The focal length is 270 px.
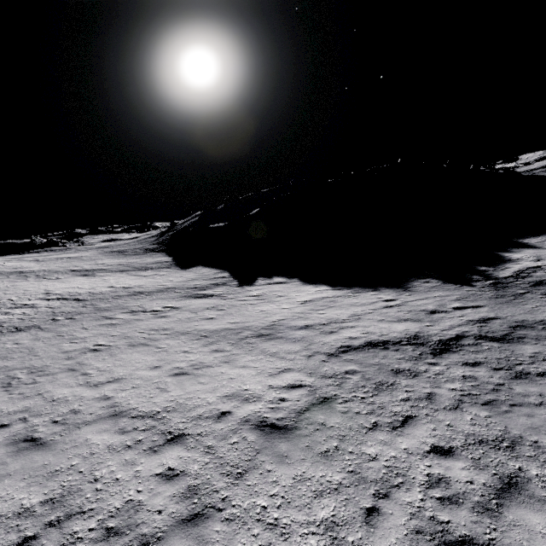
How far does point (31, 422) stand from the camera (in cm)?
739

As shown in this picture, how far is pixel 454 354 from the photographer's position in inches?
378

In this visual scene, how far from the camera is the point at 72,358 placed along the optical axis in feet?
36.7

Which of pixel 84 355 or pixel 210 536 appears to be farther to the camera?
pixel 84 355

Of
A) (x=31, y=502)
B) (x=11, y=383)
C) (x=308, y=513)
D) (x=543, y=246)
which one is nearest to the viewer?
(x=308, y=513)

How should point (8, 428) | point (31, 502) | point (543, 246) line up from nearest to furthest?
point (31, 502) < point (8, 428) < point (543, 246)

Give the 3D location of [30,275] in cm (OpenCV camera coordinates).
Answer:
(-2906, 26, 3269)

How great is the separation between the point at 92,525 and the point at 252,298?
584 inches

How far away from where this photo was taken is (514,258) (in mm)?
19562

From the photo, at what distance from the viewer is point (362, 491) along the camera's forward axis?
5.20 metres

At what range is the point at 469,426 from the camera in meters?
6.57

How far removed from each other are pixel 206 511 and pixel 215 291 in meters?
17.6

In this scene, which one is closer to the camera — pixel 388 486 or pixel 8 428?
pixel 388 486

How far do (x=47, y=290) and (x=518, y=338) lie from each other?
1271 inches

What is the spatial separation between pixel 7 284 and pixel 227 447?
107 ft

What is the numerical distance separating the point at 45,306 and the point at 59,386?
43.9 feet

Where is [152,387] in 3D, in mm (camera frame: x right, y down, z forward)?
(-3956, 3760, 8945)

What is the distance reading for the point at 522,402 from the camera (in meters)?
7.10

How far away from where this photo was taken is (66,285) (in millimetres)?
26250

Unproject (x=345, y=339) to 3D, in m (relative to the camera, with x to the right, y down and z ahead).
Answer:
(3.09, 2.84, 11.56)

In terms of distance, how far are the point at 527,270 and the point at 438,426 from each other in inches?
628

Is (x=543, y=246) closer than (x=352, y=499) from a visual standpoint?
No

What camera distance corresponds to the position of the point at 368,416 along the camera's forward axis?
720cm
